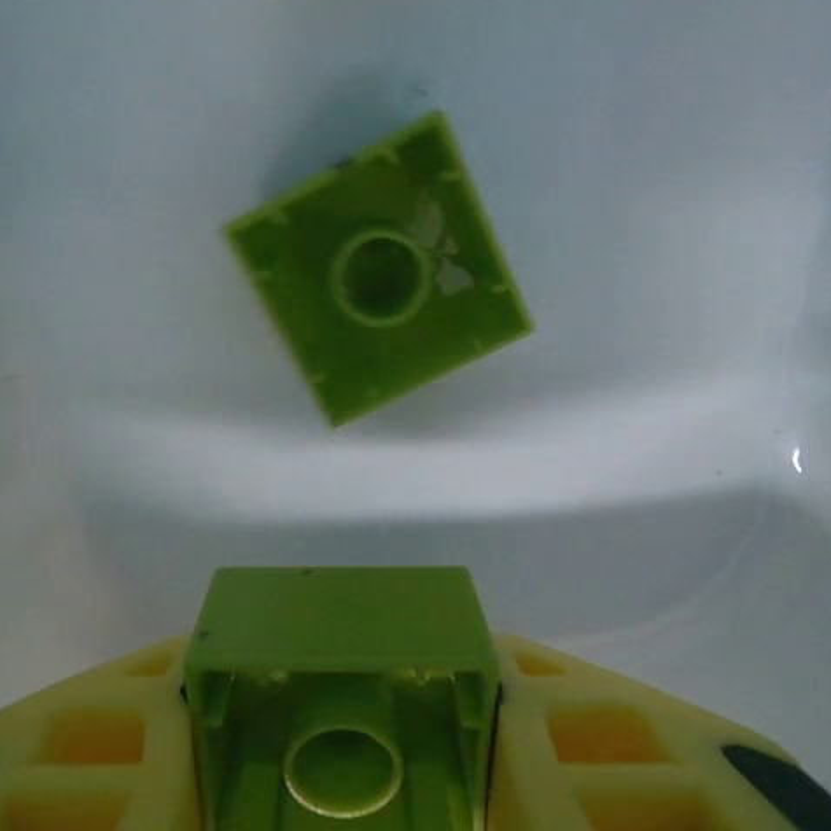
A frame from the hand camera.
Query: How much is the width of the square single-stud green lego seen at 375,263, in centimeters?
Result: Close to 3.1 centimeters.
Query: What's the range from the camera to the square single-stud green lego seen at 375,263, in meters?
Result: Roughly 0.094 meters.
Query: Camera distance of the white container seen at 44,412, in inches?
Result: The white container seen at 44,412 sits about 4.6 inches away.
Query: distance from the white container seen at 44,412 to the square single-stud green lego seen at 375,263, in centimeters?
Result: About 6.4 centimeters apart.
